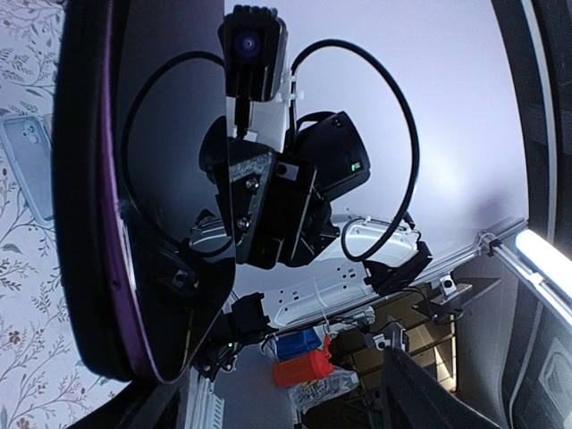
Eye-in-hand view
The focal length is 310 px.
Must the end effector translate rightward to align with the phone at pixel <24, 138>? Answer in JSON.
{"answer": false}

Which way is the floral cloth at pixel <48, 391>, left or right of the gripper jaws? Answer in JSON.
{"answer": "left"}

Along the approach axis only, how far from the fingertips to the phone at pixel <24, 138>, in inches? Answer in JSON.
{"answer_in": 9.5}

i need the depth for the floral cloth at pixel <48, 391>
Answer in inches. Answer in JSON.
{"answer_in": 8.2}

